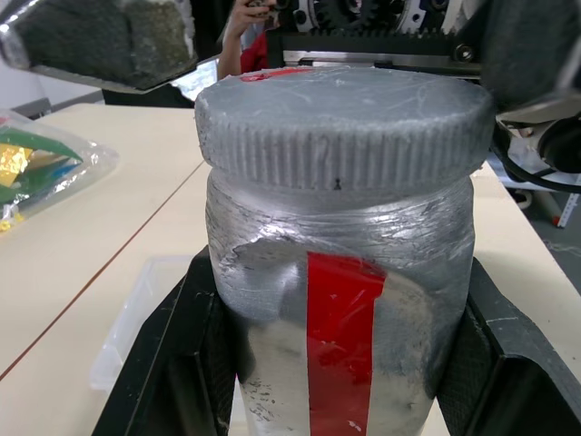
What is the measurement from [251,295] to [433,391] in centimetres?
4.3

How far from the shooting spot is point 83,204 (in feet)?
1.256

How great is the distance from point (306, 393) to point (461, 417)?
2.9 cm

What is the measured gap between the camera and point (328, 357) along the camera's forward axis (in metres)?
0.062

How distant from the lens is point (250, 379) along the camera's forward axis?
0.241 ft

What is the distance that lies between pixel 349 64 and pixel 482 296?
0.072m

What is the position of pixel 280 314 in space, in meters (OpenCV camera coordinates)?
(-0.001, 0.016, 0.061)

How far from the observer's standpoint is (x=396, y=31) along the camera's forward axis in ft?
0.319

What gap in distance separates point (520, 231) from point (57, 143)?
475mm

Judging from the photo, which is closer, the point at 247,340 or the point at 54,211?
the point at 247,340

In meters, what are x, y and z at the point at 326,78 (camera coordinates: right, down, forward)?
(0.007, -0.027, 0.070)

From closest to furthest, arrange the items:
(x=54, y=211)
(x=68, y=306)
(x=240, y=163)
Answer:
(x=240, y=163), (x=68, y=306), (x=54, y=211)

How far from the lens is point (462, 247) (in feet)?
0.198

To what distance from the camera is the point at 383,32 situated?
0.306ft

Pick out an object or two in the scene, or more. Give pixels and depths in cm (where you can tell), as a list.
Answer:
- lid (344, 123)
- jar (339, 273): 5.6 cm

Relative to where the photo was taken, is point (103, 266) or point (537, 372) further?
point (103, 266)

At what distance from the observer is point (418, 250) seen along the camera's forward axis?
0.183 ft

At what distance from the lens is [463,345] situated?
0.213 feet
